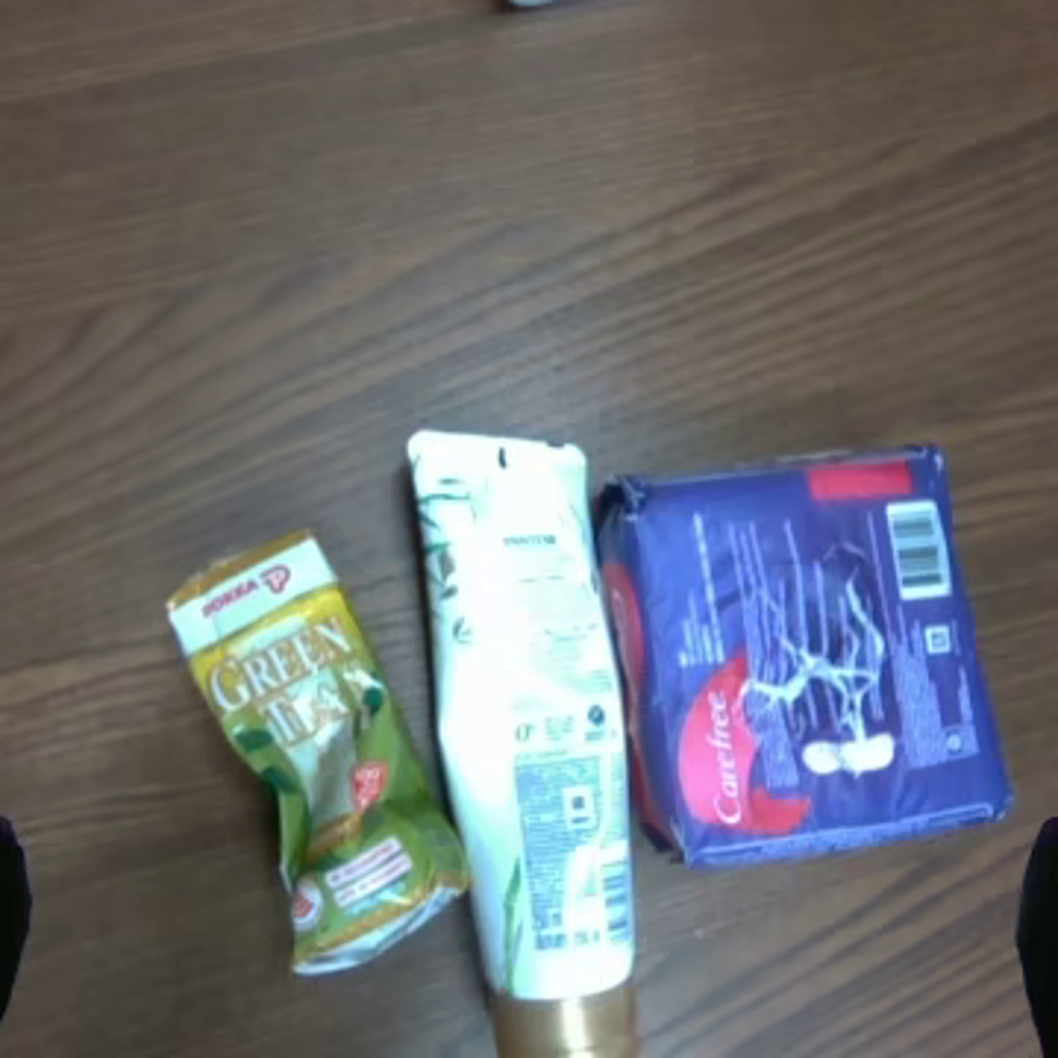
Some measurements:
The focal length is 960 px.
<question>Reading across the image the way English is read, which one comes later, the green packet near (286, 674) or the barcode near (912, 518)?
(a) the green packet
(b) the barcode</question>
<answer>b</answer>
<question>To get the barcode out of the picture by the longest sideways route, do I slide it right or left?
(a) right
(b) left</question>
<answer>b</answer>
<question>If tape were laid horizontally from the left edge of the picture, which would it reach using less tape, the purple pack or the green packet near (286, 674)?
(a) the purple pack
(b) the green packet</question>
<answer>b</answer>
<question>Which of the purple pack or the barcode would a wiper moving upward from the image's bottom border reach sooner?
(a) the barcode
(b) the purple pack</question>
<answer>b</answer>
<question>To slip past the purple pack without contact, should the gripper travel along the right or left part of the frame?
(a) right
(b) left</question>
<answer>b</answer>
